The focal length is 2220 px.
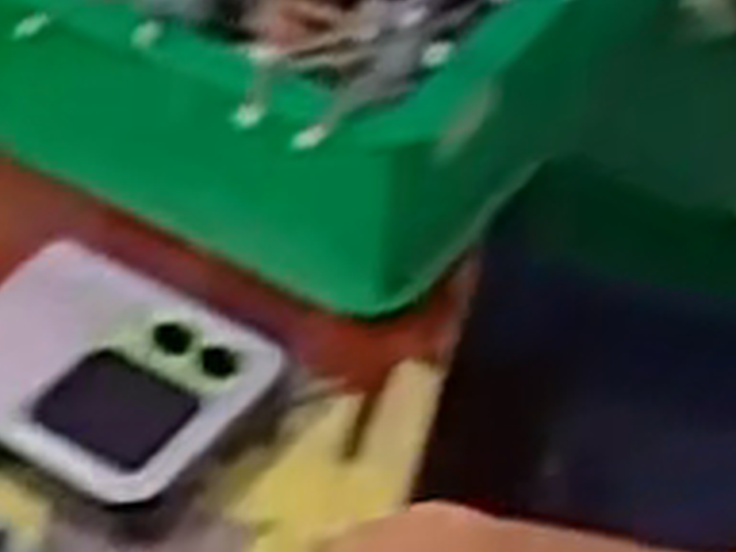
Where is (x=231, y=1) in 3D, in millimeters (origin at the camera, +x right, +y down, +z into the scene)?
(-42, -84, 683)

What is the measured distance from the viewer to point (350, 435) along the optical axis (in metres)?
0.669

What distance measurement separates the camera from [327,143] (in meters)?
0.630

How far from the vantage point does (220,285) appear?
0.692 m

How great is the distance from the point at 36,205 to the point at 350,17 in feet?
0.424

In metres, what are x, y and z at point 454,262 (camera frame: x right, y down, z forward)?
(0.027, -0.004, 0.716)

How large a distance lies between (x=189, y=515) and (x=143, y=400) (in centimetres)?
3.9

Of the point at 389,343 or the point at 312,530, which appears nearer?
the point at 312,530

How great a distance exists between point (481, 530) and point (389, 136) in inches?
9.77

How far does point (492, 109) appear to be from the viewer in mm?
692

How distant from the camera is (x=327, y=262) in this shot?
2.217 feet

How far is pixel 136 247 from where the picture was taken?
0.703 m

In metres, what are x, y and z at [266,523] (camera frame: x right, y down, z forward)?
(-0.028, 0.070, 0.628)

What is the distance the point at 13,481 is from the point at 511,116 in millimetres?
206

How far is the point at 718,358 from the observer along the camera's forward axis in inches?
44.30

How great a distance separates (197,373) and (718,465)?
22.13 inches

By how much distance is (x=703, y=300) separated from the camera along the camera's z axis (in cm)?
111.2

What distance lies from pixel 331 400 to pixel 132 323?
6.5cm

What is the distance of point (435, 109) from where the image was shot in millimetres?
652
